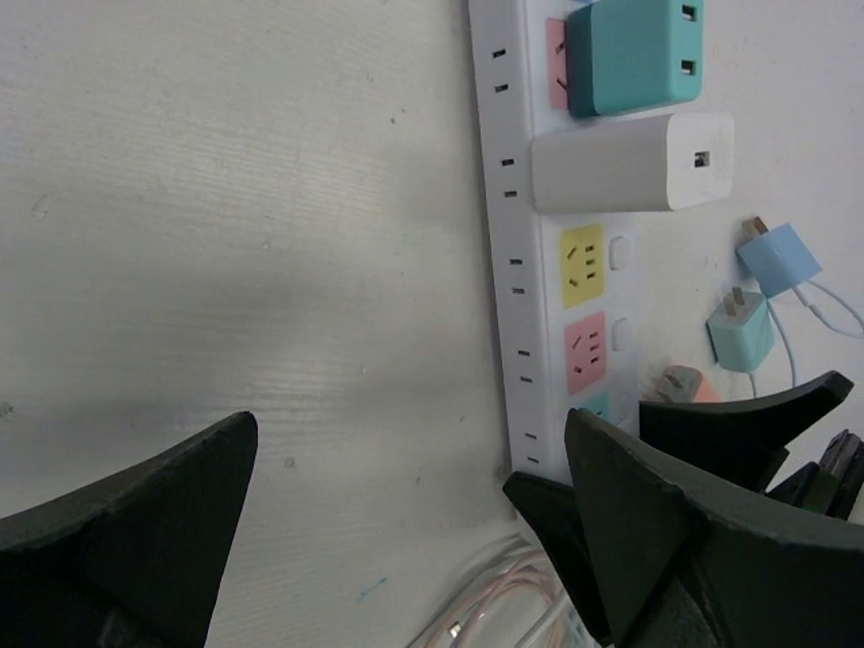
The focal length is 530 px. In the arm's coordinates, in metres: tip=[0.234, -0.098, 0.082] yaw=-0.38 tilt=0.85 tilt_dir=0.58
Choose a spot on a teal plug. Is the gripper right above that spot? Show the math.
Teal plug: pixel (635, 54)
Where the gripper would land: (314, 362)
Offset right in the image ≈ 0.100 m
Offset up in the image ≈ 0.115 m
Image right, in the arm's axes = (cos(yaw), sin(yaw)) = (cos(-0.38), sin(-0.38)) = (0.929, -0.371)
Image up, in the arm's axes = (-sin(yaw), cos(yaw)) = (0.371, 0.929)
Move = offset right · image right + offset up · image up = 0.100 · (0.929, -0.371) + 0.115 · (0.371, 0.929) = (0.136, 0.070) m
New position = tip + move = (0.234, -0.098) + (0.136, 0.070) = (0.370, -0.028) m
Distance to move = √(0.136² + 0.070²) = 0.153 m
Lined up (within 0.02 m)? 0.153 ≥ 0.02, so no
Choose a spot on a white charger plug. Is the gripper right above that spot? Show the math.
White charger plug: pixel (632, 162)
Where the gripper would land: (314, 362)
Offset right in the image ≈ 0.085 m
Offset up in the image ≈ 0.075 m
Image right, in the arm's axes = (cos(yaw), sin(yaw)) = (cos(-0.38), sin(-0.38)) = (0.929, -0.371)
Image up, in the arm's axes = (-sin(yaw), cos(yaw)) = (0.371, 0.929)
Move = offset right · image right + offset up · image up = 0.085 · (0.929, -0.371) + 0.075 · (0.371, 0.929) = (0.107, 0.038) m
New position = tip + move = (0.234, -0.098) + (0.107, 0.038) = (0.341, -0.060) m
Distance to move = √(0.107² + 0.038²) = 0.114 m
Lined up (within 0.02 m)? 0.114 ≥ 0.02, so no
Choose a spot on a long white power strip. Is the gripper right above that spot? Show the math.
Long white power strip: pixel (510, 257)
Where the gripper would land: (314, 362)
Offset right in the image ≈ 0.084 m
Offset up in the image ≈ 0.040 m
Image right, in the arm's axes = (cos(yaw), sin(yaw)) = (cos(-0.38), sin(-0.38)) = (0.929, -0.371)
Image up, in the arm's axes = (-sin(yaw), cos(yaw)) = (0.371, 0.929)
Move = offset right · image right + offset up · image up = 0.084 · (0.929, -0.371) + 0.040 · (0.371, 0.929) = (0.093, 0.006) m
New position = tip + move = (0.234, -0.098) + (0.093, 0.006) = (0.327, -0.092) m
Distance to move = √(0.093² + 0.006²) = 0.093 m
Lined up (within 0.02 m)? 0.093 ≥ 0.02, so no
